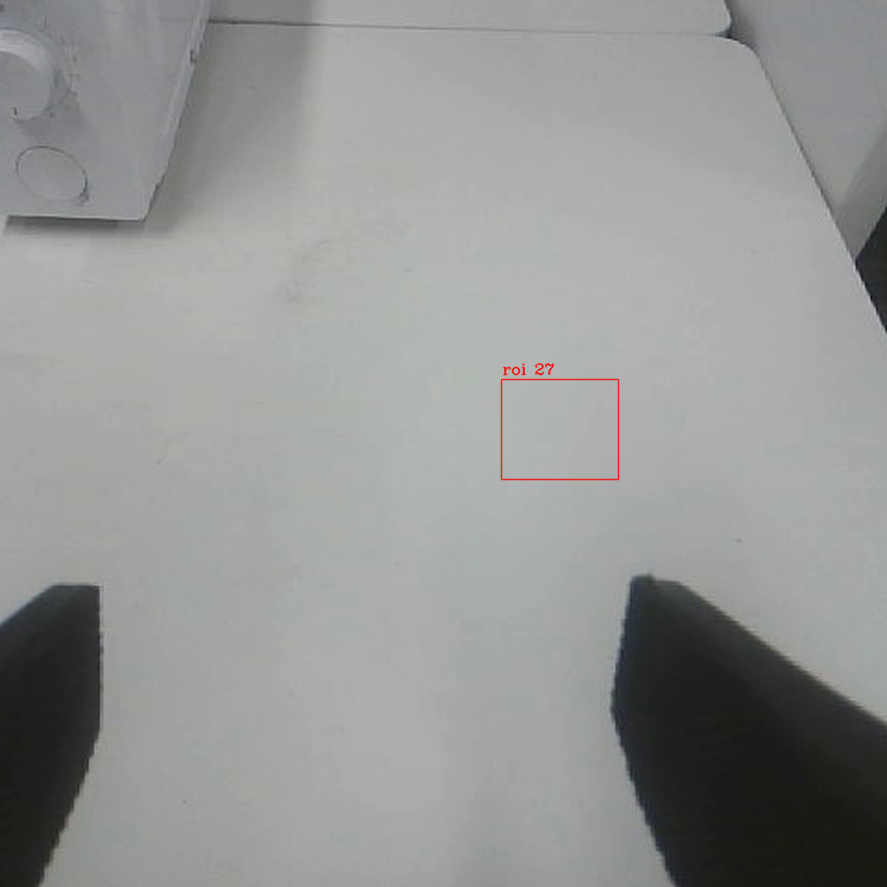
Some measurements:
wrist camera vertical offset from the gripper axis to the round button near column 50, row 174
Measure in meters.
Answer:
up by 0.014 metres
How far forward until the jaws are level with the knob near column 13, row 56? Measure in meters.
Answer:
~0.345 metres
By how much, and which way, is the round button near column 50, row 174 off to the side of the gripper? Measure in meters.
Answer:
left by 0.153 metres
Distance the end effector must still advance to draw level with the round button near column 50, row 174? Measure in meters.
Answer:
~0.396 metres
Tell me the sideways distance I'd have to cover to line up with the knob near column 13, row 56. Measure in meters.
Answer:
left by 0.148 metres
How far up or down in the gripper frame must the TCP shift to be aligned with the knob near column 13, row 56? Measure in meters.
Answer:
up by 0.071 metres
